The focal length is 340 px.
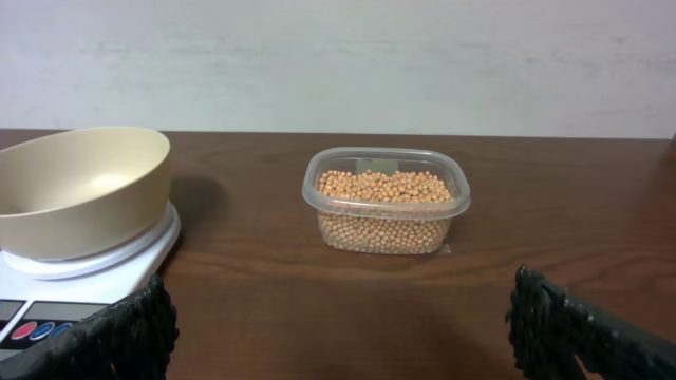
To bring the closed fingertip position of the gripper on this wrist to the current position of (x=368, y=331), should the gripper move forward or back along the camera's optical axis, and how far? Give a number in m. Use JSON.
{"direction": "forward", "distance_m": 0.178}

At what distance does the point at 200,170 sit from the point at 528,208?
44.5cm

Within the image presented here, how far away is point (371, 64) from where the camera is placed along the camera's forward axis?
1.860 feet

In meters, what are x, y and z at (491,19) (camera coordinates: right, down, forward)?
(0.245, -0.264, 0.532)

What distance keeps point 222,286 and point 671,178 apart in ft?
1.922

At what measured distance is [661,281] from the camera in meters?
0.308

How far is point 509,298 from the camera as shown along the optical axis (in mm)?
297

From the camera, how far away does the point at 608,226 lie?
1.232ft

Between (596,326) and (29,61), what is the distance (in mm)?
790

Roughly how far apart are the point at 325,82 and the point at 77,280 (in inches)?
17.32

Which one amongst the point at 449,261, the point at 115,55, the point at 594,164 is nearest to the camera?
the point at 449,261

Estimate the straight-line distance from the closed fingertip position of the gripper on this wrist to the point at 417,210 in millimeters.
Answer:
214

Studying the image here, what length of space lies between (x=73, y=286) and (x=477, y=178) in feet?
1.539

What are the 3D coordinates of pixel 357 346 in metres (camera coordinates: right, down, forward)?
(0.017, 0.122, 0.262)

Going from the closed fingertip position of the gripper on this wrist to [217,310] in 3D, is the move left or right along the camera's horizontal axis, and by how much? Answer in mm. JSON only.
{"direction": "left", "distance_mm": 101}

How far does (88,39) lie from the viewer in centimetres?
55.0

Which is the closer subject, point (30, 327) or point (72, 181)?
point (30, 327)

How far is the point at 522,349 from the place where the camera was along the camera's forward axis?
0.084 meters

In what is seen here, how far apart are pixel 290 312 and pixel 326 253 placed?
0.255ft

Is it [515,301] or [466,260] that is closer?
[515,301]

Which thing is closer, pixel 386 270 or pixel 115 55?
pixel 386 270

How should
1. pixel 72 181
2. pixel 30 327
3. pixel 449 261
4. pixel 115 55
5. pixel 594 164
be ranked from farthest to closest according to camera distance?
pixel 115 55, pixel 594 164, pixel 72 181, pixel 449 261, pixel 30 327

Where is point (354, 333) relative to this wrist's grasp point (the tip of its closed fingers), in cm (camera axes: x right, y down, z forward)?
(1.6, 8.0, 17.7)

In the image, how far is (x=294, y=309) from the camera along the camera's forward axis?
0.292 meters

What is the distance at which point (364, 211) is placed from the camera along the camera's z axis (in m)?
0.301

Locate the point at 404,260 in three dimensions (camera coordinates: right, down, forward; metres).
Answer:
(0.069, 0.071, 0.340)

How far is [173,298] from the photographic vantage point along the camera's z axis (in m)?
0.304
